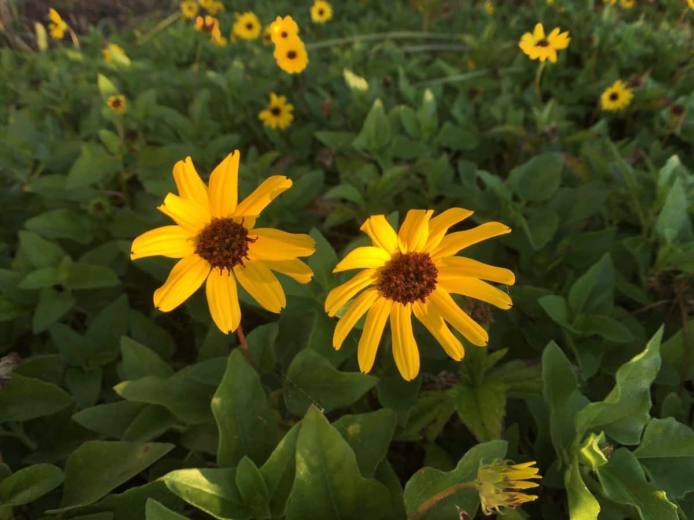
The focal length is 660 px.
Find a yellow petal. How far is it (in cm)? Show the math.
Position in the image: (468, 238)
Opposite edges: (431, 253), (505, 225)
Size in the image = √((505 − 431)² + (253 − 225)²) = 79 px
Real size ≈ 2.5 cm
Depth = focal length × real size / size in the image = 660 × 2.5 / 79 = 20.9 cm
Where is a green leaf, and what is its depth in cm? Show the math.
Position in the image: (101, 458)
Opposite edges: (48, 511), (172, 444)
Size in the image = √((172 − 48)² + (511 − 444)²) = 141 px
Real size ≈ 5.0 cm
Depth = focal length × real size / size in the image = 660 × 5.0 / 141 = 23.4 cm
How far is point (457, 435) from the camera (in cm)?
27.4
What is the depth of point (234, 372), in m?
0.23
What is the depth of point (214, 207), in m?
0.21
